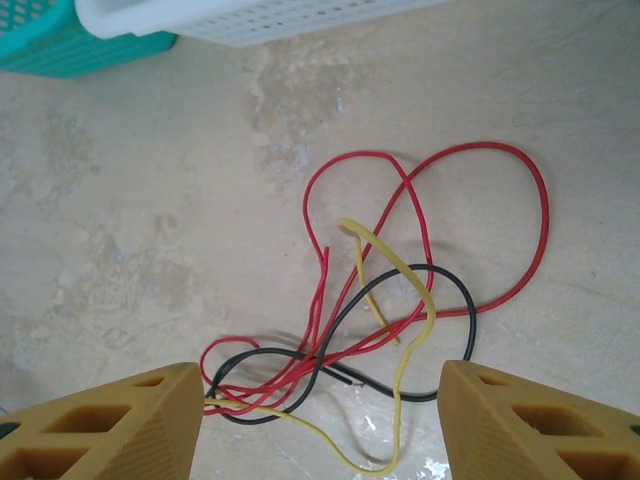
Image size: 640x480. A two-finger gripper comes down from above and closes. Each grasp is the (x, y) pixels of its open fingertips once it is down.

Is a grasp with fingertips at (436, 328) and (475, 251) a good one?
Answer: No

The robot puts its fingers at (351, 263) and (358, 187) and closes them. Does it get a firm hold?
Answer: Yes

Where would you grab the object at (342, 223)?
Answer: [[383, 269], [422, 238]]

